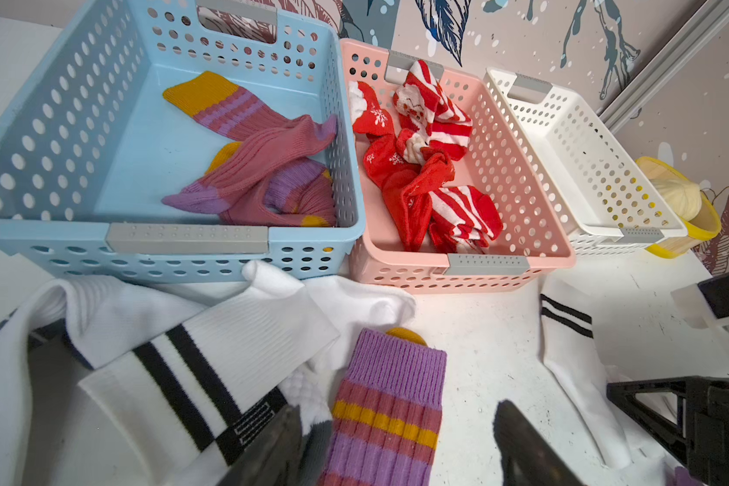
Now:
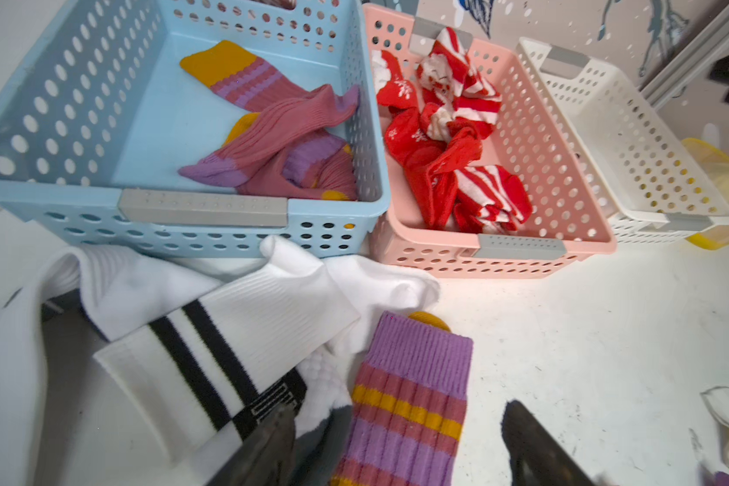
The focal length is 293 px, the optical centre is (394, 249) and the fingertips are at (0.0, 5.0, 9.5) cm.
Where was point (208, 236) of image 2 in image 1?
[191, 263]
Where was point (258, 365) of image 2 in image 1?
[241, 386]
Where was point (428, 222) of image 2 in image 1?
[405, 241]
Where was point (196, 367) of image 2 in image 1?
[179, 391]
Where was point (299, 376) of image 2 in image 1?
[281, 394]
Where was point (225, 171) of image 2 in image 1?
[208, 200]
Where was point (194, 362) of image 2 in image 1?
[178, 386]
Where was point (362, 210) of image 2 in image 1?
[339, 235]
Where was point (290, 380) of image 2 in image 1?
[272, 399]
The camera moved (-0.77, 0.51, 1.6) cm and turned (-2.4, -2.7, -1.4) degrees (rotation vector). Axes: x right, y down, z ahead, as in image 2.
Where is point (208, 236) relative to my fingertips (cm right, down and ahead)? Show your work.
In image 1: (191, 263)
Lens distortion: small, but non-square pixels can throw off triangulation
Depth ≈ 19.5 cm
Right of the camera = (x - centre x) × depth / focal length = (208 - 394) × 19.5 / 293 = -12.4 cm
Down from the camera = (y - centre y) × depth / focal length = (236 - 249) × 19.5 / 293 = -0.9 cm
From the fingertips = (right, down, depth) - fingertips = (-12.4, -0.9, 19.5) - (0.0, 5.0, 9.5) = (-12.4, -5.9, 10.0) cm
Between the fingers? no
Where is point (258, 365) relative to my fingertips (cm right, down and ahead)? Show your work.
In image 1: (241, 386)
Lens distortion: small
With the camera's turn undone = (241, 386) rotated by (2.4, 2.7, 1.4) degrees = (258, 365)
Disparity in x = 258 - 258 = 0 px, too small to triangulate
Depth ≈ 18.8 cm
Right of the camera ≈ -8.8 cm
Down from the camera ≈ 7.0 cm
From the fingertips = (right, down, depth) - fingertips = (-8.8, 7.0, 18.8) - (0.0, 5.0, 9.5) = (-8.8, 2.0, 9.3) cm
Between the fingers? no
